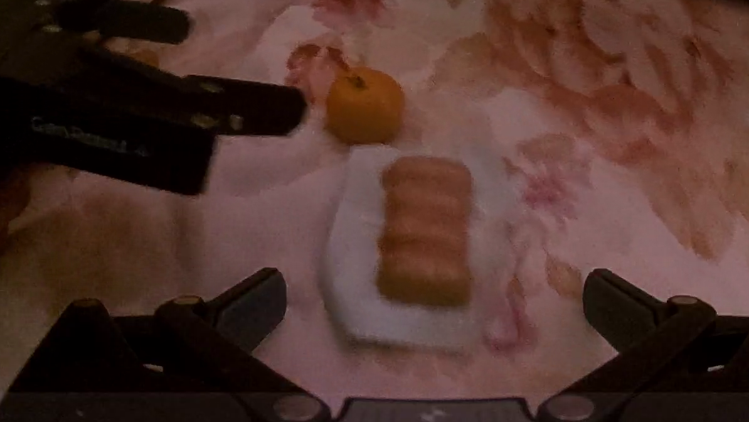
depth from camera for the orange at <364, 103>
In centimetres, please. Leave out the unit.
20.1
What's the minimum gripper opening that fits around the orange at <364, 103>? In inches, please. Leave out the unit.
1.4
